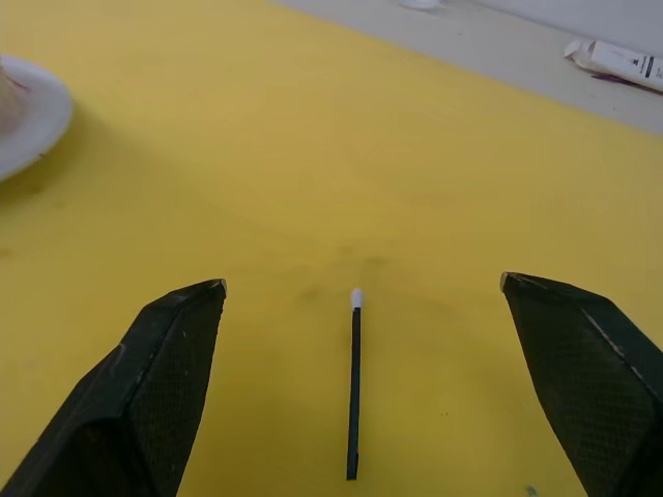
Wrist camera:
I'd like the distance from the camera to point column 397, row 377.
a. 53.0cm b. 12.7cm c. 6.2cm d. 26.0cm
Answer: b.
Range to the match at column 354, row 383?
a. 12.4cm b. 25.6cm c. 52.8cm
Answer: a.
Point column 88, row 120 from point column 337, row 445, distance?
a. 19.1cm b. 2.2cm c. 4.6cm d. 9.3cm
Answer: a.
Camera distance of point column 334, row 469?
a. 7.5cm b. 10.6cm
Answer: b.
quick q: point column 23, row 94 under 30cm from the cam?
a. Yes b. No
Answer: a.
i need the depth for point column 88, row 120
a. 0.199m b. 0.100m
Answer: a.
